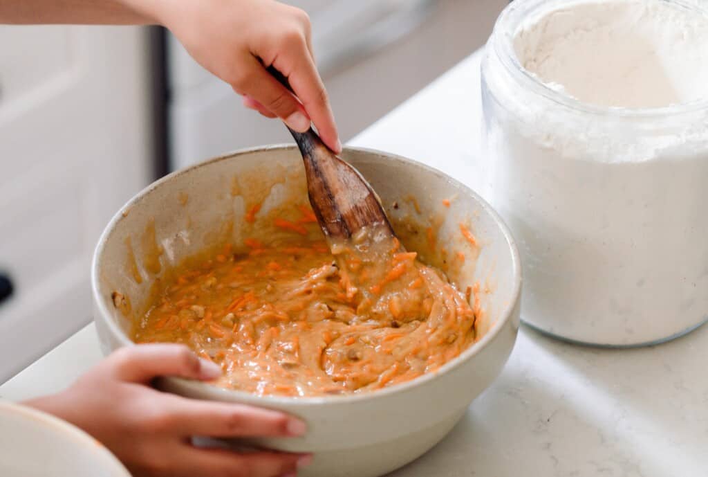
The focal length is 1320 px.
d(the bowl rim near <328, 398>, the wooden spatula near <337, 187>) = 9 inches
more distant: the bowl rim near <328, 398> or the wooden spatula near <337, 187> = The wooden spatula
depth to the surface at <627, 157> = 32 inches
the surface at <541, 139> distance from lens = 32 inches
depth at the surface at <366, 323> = 35 inches
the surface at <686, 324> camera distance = 35 inches
